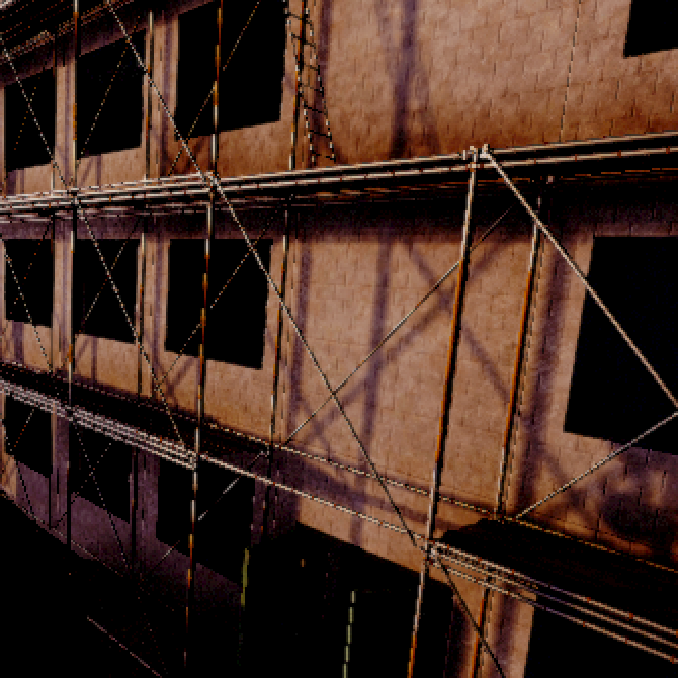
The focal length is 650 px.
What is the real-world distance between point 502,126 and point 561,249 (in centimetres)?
293

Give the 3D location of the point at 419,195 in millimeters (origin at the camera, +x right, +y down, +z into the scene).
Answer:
(1033, -1855, 9038)

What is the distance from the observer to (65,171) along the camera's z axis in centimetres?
1539

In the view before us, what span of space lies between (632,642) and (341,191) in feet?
22.7

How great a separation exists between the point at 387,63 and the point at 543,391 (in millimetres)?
4931

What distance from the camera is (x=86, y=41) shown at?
48.2ft

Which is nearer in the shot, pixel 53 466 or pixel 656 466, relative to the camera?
pixel 656 466

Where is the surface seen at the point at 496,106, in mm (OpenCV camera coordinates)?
(1844, -2729, 8374)

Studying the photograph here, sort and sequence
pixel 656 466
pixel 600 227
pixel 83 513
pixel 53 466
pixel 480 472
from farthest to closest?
pixel 53 466, pixel 83 513, pixel 480 472, pixel 600 227, pixel 656 466

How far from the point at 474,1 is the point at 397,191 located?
2.33 metres

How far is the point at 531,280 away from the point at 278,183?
324cm

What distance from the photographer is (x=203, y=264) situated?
13865 mm

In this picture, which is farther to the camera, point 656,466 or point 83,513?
point 83,513

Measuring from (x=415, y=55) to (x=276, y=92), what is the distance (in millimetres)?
6581

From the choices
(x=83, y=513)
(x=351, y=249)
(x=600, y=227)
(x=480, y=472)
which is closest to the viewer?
(x=600, y=227)

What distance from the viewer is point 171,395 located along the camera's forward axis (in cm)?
1269

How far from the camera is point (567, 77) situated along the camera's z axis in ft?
25.7

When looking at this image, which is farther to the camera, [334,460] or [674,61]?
[334,460]

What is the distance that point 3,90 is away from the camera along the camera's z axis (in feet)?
57.8

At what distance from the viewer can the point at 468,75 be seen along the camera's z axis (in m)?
8.63

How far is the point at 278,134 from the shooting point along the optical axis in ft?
35.3

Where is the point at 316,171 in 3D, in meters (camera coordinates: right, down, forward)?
(-0.29, -1.92, 7.87)

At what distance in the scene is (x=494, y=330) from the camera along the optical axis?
8.30 metres
